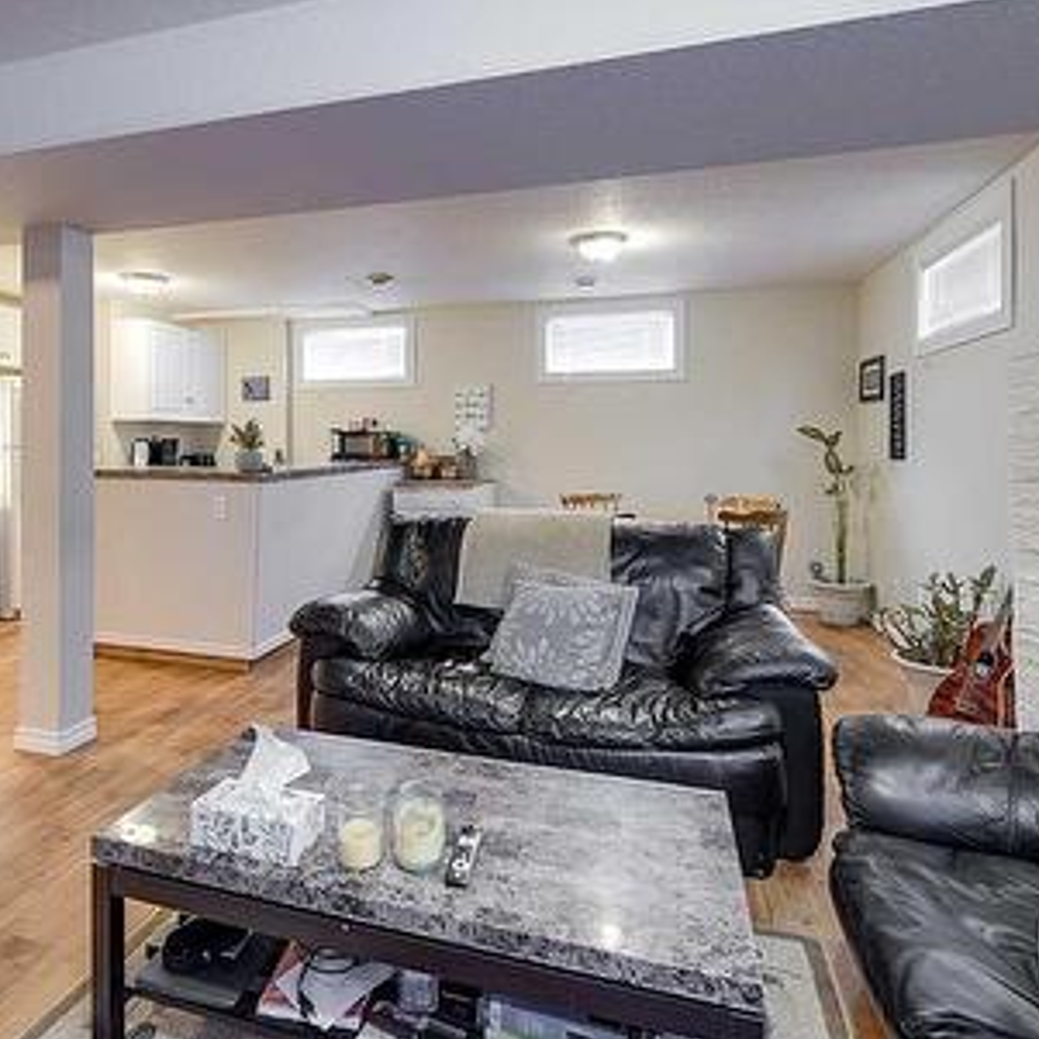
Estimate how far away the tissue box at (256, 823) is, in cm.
145.3
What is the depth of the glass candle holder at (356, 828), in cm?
141.4
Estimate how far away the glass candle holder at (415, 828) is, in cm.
142.9
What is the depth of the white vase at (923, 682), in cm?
313.7
